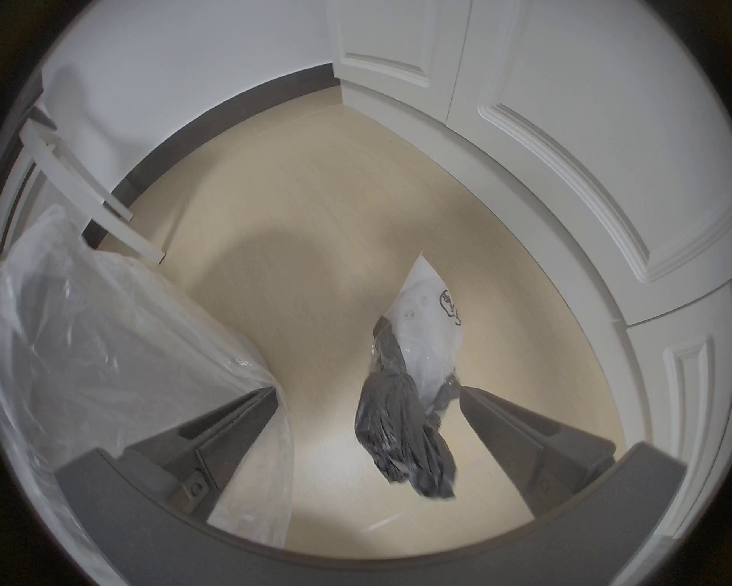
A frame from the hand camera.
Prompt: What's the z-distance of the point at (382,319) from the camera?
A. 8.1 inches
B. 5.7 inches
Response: A

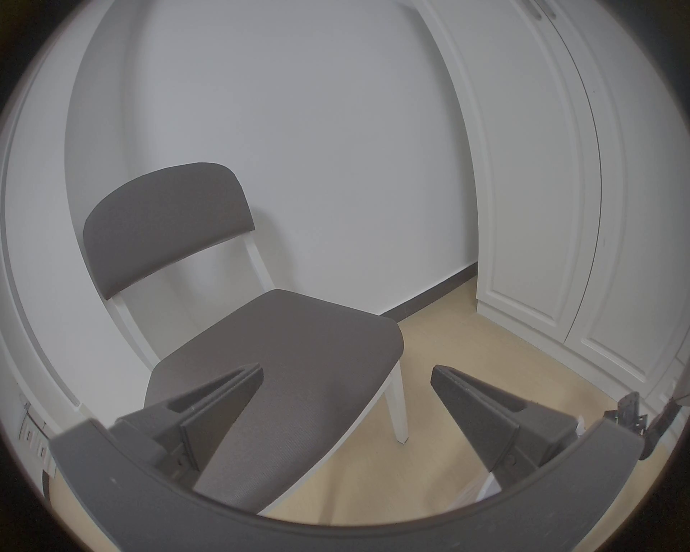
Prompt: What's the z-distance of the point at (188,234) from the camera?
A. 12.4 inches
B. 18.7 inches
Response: A

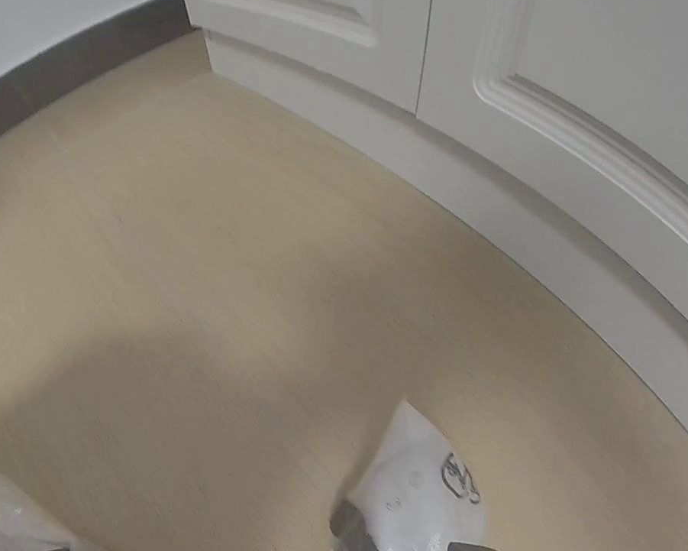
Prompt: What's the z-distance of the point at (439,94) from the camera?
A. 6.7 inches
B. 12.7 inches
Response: B

